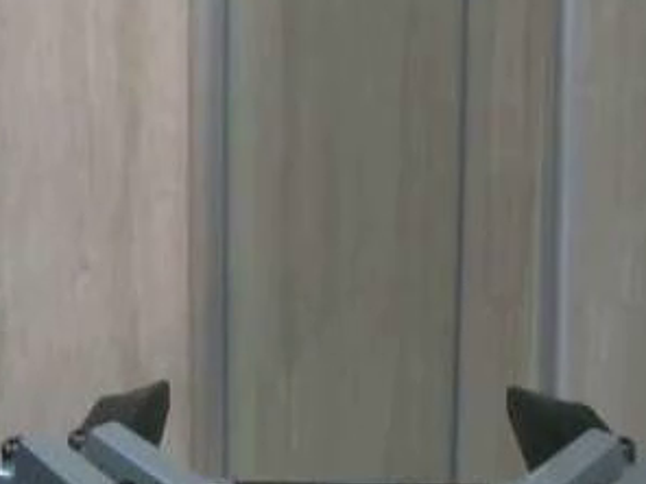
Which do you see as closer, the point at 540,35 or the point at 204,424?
the point at 540,35

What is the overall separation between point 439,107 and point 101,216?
400 millimetres

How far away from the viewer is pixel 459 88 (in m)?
0.65

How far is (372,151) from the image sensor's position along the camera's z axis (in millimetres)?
726

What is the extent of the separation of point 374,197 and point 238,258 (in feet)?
0.71

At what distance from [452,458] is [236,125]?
1.263ft

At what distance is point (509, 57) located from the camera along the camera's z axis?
62.6 centimetres

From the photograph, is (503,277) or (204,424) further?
(204,424)

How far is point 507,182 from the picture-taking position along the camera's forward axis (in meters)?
0.64

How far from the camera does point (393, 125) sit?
704 mm

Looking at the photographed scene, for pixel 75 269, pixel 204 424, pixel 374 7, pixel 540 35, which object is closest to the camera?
pixel 540 35

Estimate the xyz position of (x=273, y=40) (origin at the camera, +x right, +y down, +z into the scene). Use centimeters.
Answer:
(-5.8, -17.4, 81.1)

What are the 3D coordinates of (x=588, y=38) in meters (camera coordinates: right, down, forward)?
(0.483, -0.281, 1.302)

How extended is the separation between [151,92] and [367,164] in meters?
0.29

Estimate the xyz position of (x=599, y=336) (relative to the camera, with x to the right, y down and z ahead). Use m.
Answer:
(0.526, 0.134, 1.394)

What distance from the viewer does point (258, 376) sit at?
34.09 inches

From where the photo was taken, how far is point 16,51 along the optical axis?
2.411ft

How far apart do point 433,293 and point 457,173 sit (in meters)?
0.09

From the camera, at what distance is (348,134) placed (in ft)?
2.45

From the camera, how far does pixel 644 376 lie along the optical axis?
1.34m

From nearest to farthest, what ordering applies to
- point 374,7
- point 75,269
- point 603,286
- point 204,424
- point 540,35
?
1. point 540,35
2. point 374,7
3. point 75,269
4. point 204,424
5. point 603,286

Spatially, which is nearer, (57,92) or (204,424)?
(57,92)

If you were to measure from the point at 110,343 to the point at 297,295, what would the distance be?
225 mm
